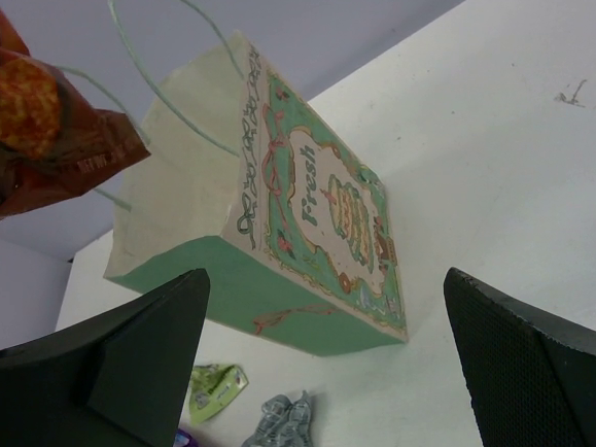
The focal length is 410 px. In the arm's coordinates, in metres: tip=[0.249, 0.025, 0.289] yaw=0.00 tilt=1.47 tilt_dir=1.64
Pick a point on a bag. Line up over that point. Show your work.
Bag: at (249, 193)
Spot straight below the gripper: (508, 390)
Offset right in the image ≈ -0.075 m
Offset up in the image ≈ 0.085 m
Image right, in the arm's axes = (cos(yaw), sin(yaw)) = (cos(0.00), sin(0.00)) = (1.000, 0.000)
Image up, in the arm's axes = (-sin(yaw), cos(yaw)) = (0.000, 1.000)
Move = offset right × image right + offset up × image up = -0.075 × (1.000, 0.000) + 0.085 × (0.000, 1.000) = (-0.075, 0.085) m
New position = tip + move = (0.249, 0.025) + (-0.075, 0.085) = (0.174, 0.110) m
Distance to move = √((-0.075)² + 0.085²) = 0.113 m
Lined up already (within 0.02 m)? 0.113 ≥ 0.02, so no
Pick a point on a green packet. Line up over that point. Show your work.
Green packet: at (217, 383)
Spot straight below the gripper: (508, 390)
Offset right in the image ≈ -0.350 m
Offset up in the image ≈ 0.041 m
Image right, in the arm's axes = (cos(yaw), sin(yaw)) = (cos(0.00), sin(0.00)) = (1.000, 0.000)
Image up, in the arm's axes = (-sin(yaw), cos(yaw)) = (0.000, 1.000)
Move = offset right × image right + offset up × image up = -0.350 × (1.000, 0.000) + 0.041 × (0.000, 1.000) = (-0.350, 0.041) m
New position = tip + move = (0.249, 0.025) + (-0.350, 0.041) = (-0.101, 0.066) m
Distance to move = √((-0.350)² + 0.041²) = 0.352 m
Lined up already (within 0.02 m)? 0.352 ≥ 0.02, so no
